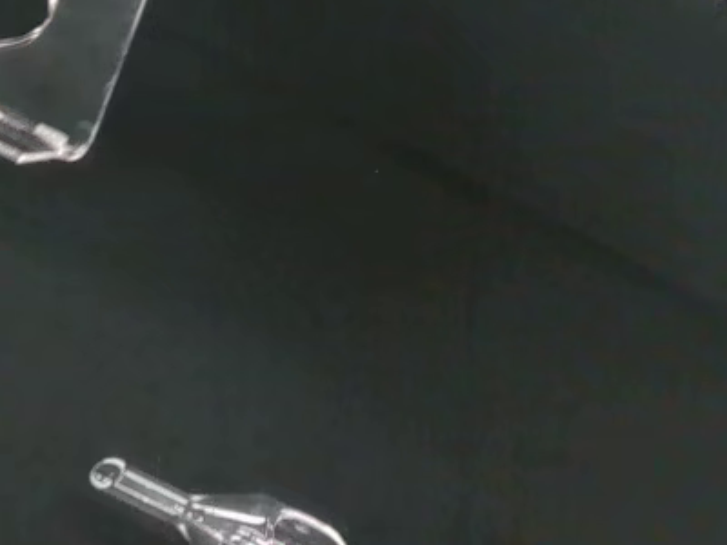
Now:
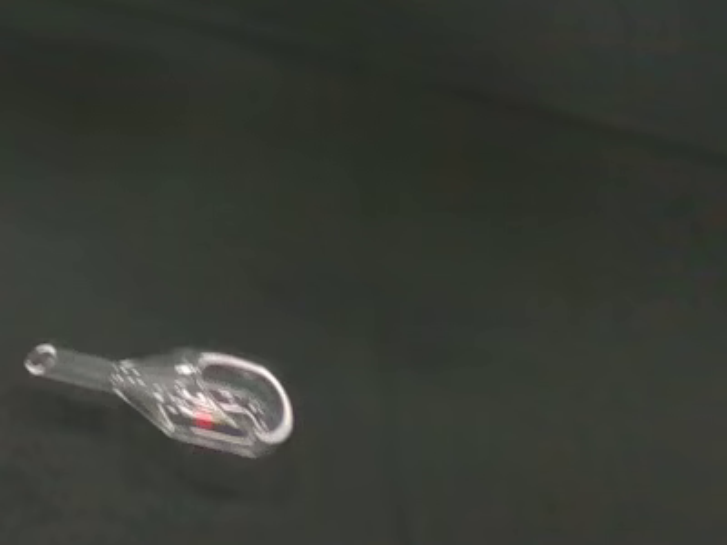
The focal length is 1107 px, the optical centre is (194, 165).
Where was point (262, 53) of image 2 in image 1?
[381, 154]
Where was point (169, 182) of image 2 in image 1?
[266, 285]
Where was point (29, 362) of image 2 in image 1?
[95, 473]
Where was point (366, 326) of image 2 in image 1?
[441, 491]
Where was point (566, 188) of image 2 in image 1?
[663, 369]
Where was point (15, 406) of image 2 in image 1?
[70, 517]
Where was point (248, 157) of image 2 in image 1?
[349, 271]
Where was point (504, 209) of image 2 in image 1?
[598, 382]
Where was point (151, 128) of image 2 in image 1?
[257, 218]
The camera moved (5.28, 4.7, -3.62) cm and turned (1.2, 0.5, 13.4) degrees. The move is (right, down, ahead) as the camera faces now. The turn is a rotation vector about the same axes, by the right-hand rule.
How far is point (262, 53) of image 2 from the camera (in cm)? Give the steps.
Same point in image 1: (381, 154)
Lens distortion: small
Corrected for the turn = (381, 154) rotated by (-1.2, -0.5, -13.4) degrees = (366, 135)
Parallax in x = 366 − 262 = 104 px
Pixels from centre = 366 − 194 = 172 px
Depth = (focal length × move right − pixels from centre × move ahead) ÷ parallax = (1107 × 5.28 − 172 × (-3.62)) ÷ 104 = (5844.96 − (-622.64)) ÷ 104 = 6467.6 ÷ 104 = 62.2 cm
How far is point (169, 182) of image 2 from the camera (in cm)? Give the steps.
Same point in image 1: (266, 285)
Lens distortion: small
Corrected for the turn = (266, 285) rotated by (-1.2, -0.5, -13.4) degrees = (285, 289)
Parallax in x = 285 − 169 = 116 px
Pixels from centre = 285 − 194 = 91 px
Depth = (focal length × move right − pixels from centre × move ahead) ÷ parallax = (1107 × 5.28 − 91 × (-3.62)) ÷ 116 = (5844.96 − (-329.42)) ÷ 116 = 6174.38 ÷ 116 = 53.2 cm
